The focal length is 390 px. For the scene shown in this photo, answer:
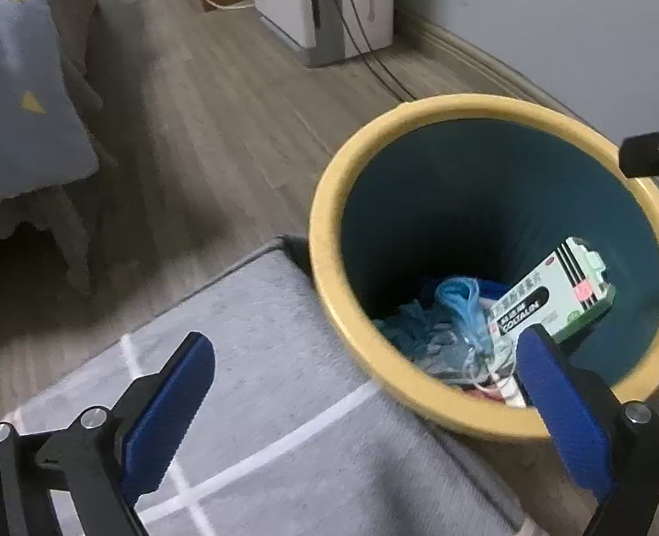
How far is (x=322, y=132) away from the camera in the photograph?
2.223 ft

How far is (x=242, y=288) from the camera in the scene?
24.4 cm

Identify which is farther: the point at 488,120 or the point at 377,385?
the point at 488,120

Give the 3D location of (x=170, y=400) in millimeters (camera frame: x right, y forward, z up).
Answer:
(-39, 87, -33)

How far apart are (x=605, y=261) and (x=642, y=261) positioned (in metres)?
0.048

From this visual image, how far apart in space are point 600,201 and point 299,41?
75.7cm

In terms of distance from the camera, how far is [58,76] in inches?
13.38

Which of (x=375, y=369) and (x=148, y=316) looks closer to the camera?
(x=375, y=369)

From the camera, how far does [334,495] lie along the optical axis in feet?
0.579

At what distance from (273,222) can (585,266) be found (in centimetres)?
42.5

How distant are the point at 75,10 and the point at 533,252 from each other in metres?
1.293

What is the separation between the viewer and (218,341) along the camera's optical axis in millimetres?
227

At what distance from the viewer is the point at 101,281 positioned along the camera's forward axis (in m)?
0.543

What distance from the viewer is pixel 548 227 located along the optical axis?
0.329 meters

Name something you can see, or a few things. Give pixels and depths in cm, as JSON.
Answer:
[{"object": "grey rug", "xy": [266, 493], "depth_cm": 18.0}, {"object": "wood floor", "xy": [215, 124], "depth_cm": 72.1}]

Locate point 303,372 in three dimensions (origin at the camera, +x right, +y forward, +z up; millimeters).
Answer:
(-15, 212, -58)

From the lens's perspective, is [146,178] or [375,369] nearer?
[375,369]

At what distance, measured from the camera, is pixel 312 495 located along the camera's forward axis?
0.177 meters
